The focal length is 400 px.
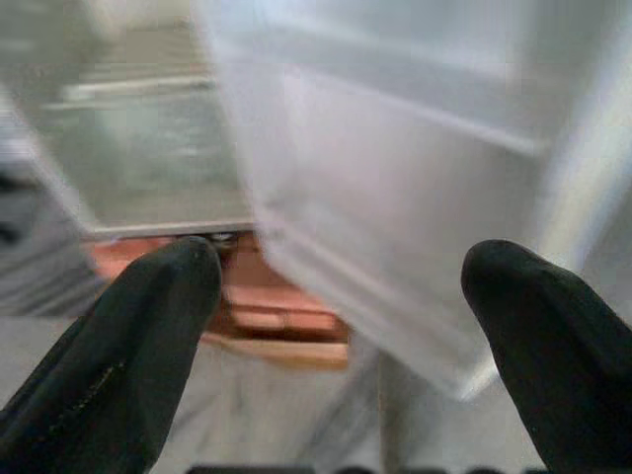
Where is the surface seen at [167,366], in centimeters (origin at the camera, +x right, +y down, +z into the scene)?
(-2.8, 2.4, 7.4)

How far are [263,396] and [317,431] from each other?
5.13 inches

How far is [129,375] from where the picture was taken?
61 millimetres

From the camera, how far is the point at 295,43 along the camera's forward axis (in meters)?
0.387

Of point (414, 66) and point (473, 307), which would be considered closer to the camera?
point (473, 307)

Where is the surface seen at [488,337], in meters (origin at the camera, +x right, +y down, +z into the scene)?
(0.041, 0.024, 0.095)

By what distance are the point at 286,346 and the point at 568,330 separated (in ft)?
2.582

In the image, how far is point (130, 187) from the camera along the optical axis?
0.850m

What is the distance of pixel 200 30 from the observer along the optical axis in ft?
1.210

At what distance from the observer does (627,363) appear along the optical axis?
58 millimetres

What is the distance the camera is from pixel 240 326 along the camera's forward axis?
83.8cm

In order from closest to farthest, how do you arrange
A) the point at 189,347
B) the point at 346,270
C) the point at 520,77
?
the point at 189,347 < the point at 520,77 < the point at 346,270

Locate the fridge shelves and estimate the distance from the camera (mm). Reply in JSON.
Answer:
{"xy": [149, 148], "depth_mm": 785}

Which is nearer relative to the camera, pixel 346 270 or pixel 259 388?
pixel 346 270

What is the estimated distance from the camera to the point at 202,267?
0.093 metres

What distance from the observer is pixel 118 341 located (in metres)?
0.061

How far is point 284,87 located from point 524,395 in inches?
16.76

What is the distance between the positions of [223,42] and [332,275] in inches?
12.90
